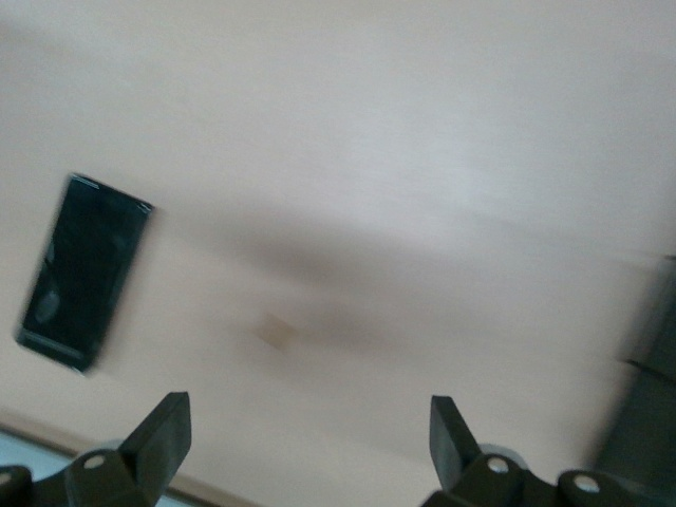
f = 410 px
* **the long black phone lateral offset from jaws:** left: 20 cm
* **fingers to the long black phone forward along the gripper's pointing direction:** 18 cm
